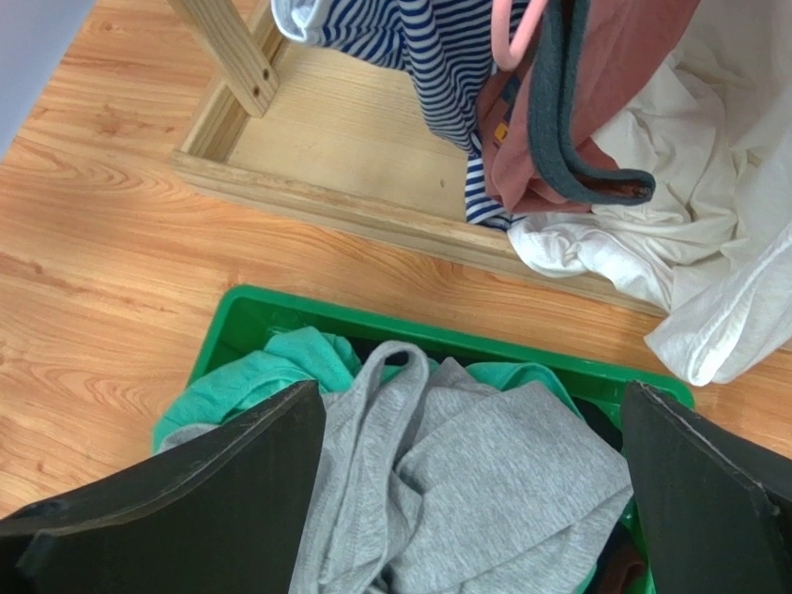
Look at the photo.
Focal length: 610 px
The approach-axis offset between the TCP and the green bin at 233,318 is 23 centimeters.
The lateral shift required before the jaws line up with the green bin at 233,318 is 19 centimeters left.
